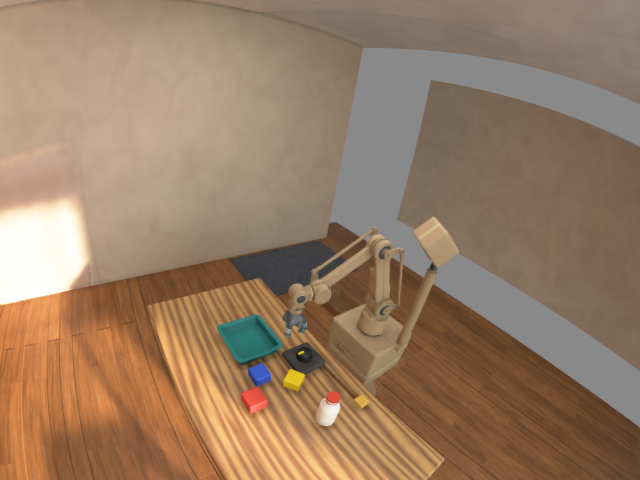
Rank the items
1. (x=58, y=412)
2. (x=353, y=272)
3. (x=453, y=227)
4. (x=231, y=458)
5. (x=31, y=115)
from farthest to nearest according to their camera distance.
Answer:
(x=453, y=227) → (x=353, y=272) → (x=31, y=115) → (x=58, y=412) → (x=231, y=458)

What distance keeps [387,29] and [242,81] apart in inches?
64.25

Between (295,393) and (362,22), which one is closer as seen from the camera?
(295,393)

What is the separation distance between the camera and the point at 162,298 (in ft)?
9.030

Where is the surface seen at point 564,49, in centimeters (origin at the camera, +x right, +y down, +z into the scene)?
(178.9, -139.4, 127.9)

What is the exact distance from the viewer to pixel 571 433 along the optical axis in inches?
66.60

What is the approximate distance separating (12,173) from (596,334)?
25.534 ft

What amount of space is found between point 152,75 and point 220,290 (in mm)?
2112

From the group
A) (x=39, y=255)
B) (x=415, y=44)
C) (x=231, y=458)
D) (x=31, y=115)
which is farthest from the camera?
(x=415, y=44)

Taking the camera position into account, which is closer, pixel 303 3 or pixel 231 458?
pixel 231 458

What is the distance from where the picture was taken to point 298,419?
116.8cm

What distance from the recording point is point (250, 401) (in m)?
1.149

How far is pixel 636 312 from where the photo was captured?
248.8cm

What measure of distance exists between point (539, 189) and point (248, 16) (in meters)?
4.696

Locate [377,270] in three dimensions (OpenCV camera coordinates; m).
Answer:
(0.265, 0.141, 1.329)

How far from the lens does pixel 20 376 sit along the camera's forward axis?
1342 mm

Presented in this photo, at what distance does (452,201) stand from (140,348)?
524.0cm

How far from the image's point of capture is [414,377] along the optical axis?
7.905ft

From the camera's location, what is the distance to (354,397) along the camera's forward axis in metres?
1.310

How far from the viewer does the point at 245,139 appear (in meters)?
3.114

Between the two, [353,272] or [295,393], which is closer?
[295,393]

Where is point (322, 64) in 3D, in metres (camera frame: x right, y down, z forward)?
(0.031, -2.194, 3.217)

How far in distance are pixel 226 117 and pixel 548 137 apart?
4.606 m
